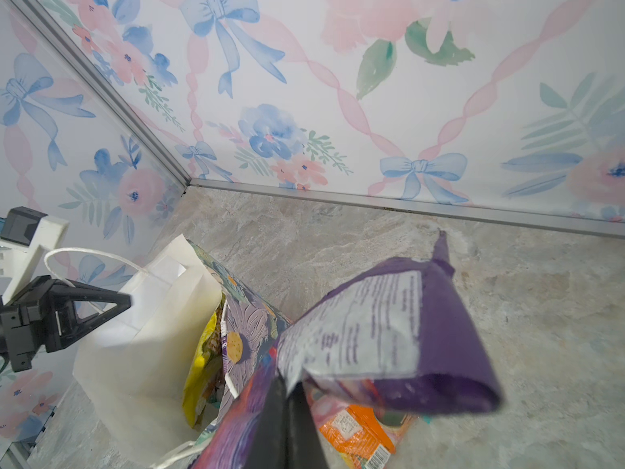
Query: depth check: the surface at (196, 368) beyond the surface at (575, 371)? (yes/no)
Result: no
Query: What distance is there between the surface at (196, 368) and the surface at (477, 79) (mm)?
Result: around 505 mm
Query: Between the surface at (329, 135) and the surface at (477, 79), which is nearer the lens?
Result: the surface at (477, 79)
